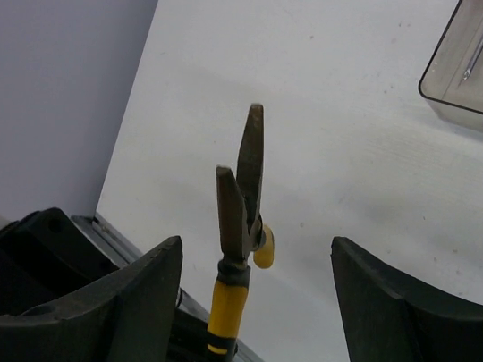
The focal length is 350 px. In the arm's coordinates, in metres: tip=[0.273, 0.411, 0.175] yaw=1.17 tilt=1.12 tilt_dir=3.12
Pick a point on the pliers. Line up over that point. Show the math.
Pliers: pixel (243, 233)
Where the gripper would land: (388, 246)
Offset right in the image ≈ -0.005 m
Offset up in the image ≈ 0.007 m
Image right, in the arm's axes = (cos(yaw), sin(yaw)) = (cos(1.17), sin(1.17)) = (0.390, 0.921)
Image up, in the arm's axes = (-sin(yaw), cos(yaw)) = (-0.921, 0.390)
Move = offset right · image right + offset up · image up = -0.005 · (0.390, 0.921) + 0.007 · (-0.921, 0.390) = (-0.008, -0.002) m
New position = tip + move = (0.273, 0.411) + (-0.008, -0.002) = (0.265, 0.409) m
Distance to move = √((-0.008)² + (-0.002)²) = 0.008 m
Already lined up (within 0.02 m)? 0.008 < 0.02, so yes
